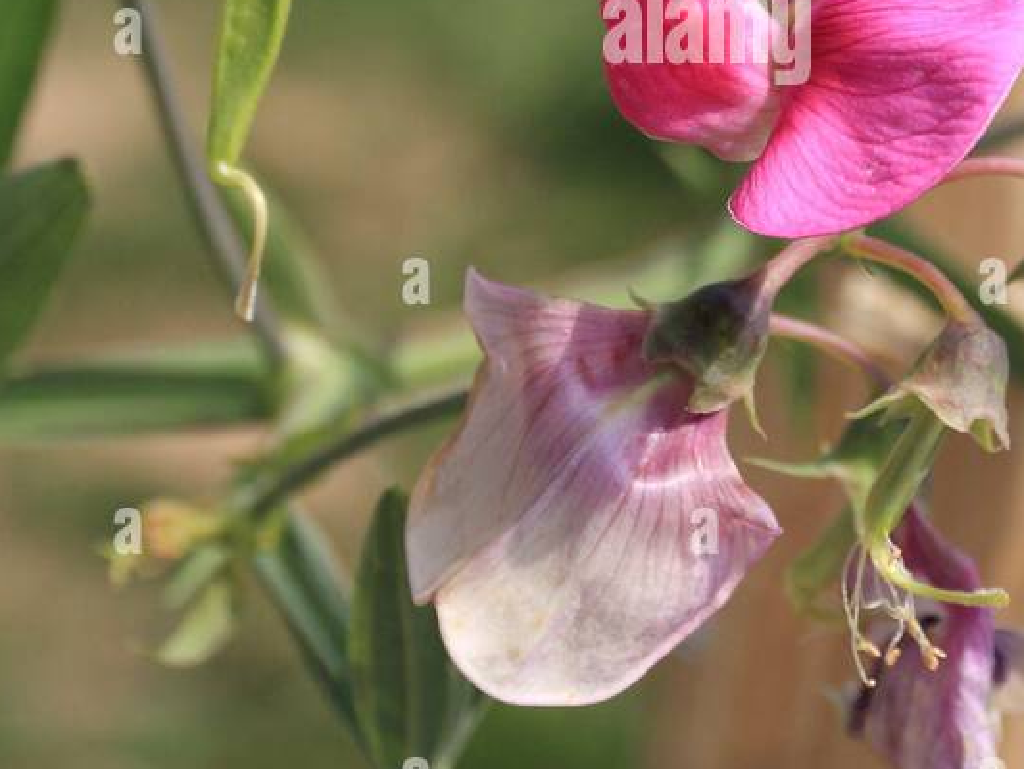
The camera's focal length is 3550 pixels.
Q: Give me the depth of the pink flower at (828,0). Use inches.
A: around 8.2in
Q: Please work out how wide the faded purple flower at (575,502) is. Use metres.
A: around 0.021m
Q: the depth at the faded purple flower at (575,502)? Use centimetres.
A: around 20.7cm
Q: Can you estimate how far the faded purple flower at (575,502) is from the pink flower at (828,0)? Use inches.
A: around 1.3in
